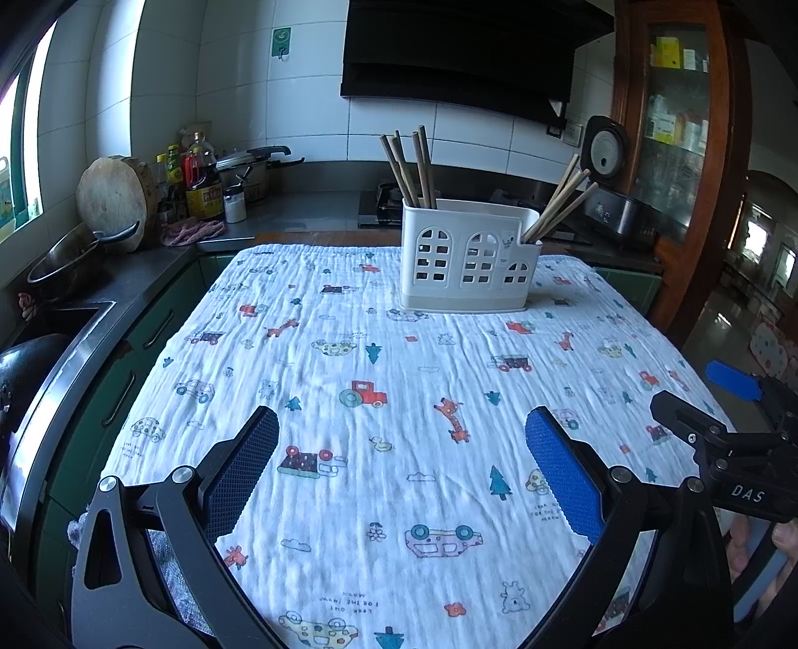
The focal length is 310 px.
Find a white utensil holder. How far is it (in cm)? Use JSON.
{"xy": [464, 257], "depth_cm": 38.0}
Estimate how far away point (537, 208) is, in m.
0.950
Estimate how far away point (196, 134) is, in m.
0.631
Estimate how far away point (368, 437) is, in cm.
25.2
